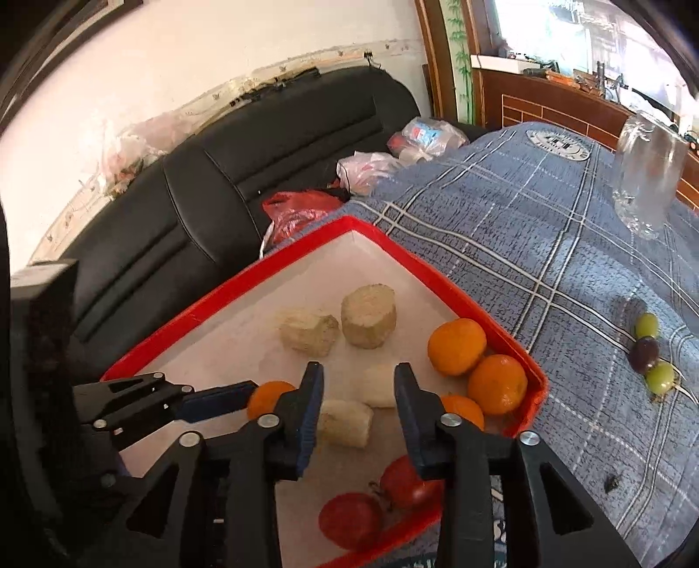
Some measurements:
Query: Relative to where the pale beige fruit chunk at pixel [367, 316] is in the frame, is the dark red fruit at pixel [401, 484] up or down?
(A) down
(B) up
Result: A
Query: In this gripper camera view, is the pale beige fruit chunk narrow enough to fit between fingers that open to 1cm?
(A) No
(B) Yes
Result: A
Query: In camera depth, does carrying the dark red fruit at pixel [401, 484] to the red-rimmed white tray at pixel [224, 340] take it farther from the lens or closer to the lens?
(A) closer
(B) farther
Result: B
